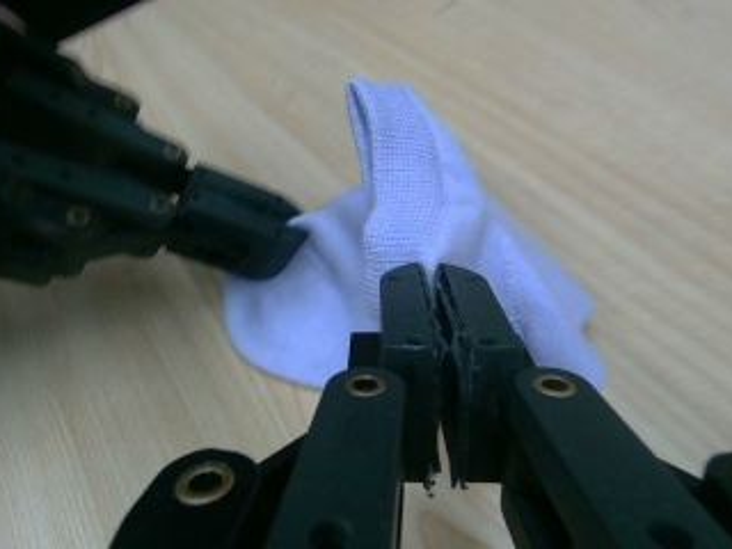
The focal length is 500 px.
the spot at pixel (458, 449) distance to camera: 76 mm
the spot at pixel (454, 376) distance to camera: 79 mm
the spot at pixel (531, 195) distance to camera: 182 mm
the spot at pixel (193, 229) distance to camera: 157 mm
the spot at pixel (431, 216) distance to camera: 117 mm
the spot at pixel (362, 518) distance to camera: 48 mm
